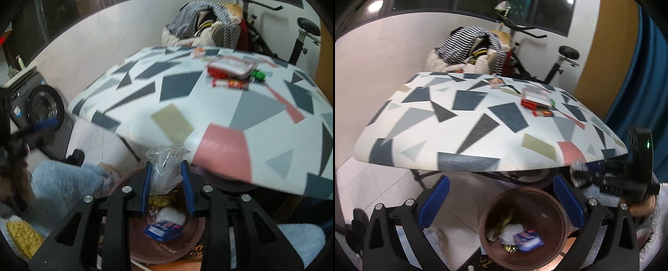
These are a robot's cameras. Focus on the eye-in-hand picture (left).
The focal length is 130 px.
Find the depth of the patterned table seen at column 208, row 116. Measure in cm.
20.3
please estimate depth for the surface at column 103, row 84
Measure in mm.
418
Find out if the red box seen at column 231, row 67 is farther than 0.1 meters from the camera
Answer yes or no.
Yes.
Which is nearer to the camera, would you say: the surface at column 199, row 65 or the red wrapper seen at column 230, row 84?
red wrapper seen at column 230, row 84
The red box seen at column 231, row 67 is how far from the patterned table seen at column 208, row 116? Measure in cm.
15.3
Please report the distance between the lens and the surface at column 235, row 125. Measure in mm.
178
